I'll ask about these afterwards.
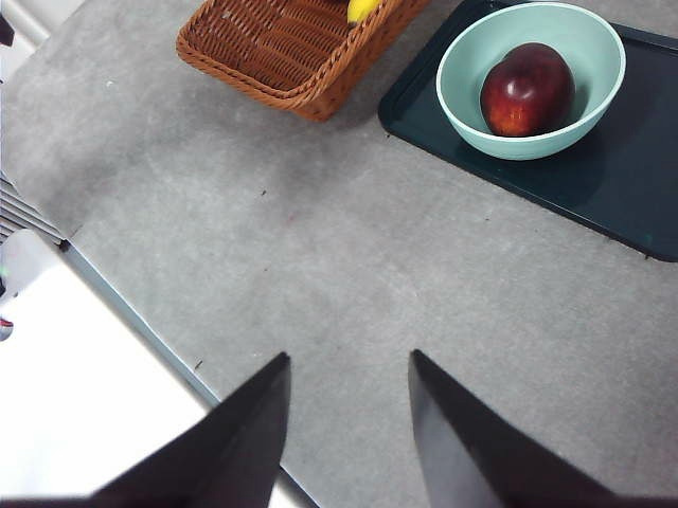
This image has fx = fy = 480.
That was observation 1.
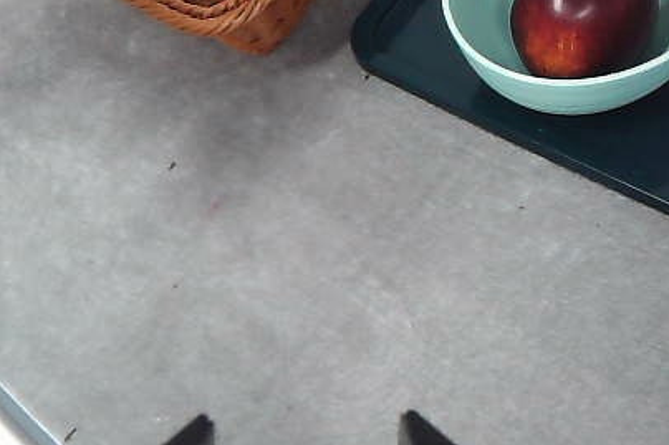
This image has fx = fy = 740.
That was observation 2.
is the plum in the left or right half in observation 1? right
